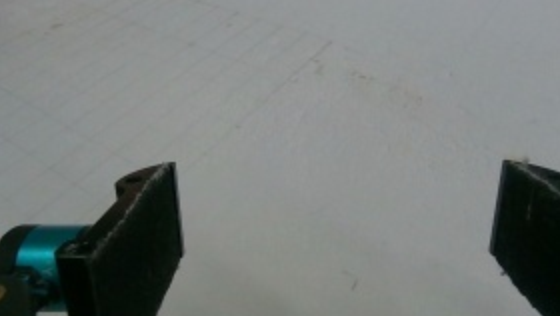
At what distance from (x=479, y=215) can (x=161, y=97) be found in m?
0.17

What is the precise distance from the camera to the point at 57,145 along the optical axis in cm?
22.7

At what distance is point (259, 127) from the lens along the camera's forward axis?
0.737 feet

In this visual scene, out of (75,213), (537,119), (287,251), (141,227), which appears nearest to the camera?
(141,227)

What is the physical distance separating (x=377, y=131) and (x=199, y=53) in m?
0.13

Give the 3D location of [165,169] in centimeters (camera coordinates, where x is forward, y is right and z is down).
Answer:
(9.7, -2.5, 0.3)

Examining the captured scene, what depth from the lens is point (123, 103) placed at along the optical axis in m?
0.25

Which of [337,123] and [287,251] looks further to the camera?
[337,123]

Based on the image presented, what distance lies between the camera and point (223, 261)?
170 mm

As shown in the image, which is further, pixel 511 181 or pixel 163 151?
pixel 163 151

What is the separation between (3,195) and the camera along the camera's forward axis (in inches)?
8.05

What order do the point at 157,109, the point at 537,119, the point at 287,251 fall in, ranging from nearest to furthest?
the point at 287,251 < the point at 537,119 < the point at 157,109

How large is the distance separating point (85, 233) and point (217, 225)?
109 millimetres

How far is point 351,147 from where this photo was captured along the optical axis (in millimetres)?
209

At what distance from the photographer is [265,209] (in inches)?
7.35

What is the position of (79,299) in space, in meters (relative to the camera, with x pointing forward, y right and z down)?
(0.066, -0.031, 0.021)

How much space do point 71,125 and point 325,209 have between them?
147 millimetres

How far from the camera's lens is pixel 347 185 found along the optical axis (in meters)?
0.19

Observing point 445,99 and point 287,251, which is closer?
point 287,251

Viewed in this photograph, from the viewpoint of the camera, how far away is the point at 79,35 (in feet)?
1.01

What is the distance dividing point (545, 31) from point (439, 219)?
175mm

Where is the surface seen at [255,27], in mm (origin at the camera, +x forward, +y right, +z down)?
(298, -17, -89)

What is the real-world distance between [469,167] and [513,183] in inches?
4.31
